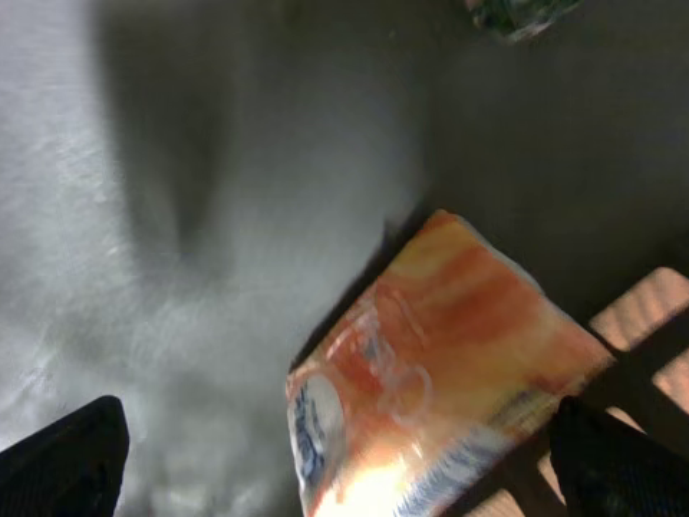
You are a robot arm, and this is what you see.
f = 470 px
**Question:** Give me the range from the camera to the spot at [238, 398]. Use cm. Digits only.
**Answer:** 14.3

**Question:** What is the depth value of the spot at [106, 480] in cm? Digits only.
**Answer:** 8.9

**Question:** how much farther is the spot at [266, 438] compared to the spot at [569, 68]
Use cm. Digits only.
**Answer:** 3.5

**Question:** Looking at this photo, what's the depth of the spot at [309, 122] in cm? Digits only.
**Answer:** 11.0

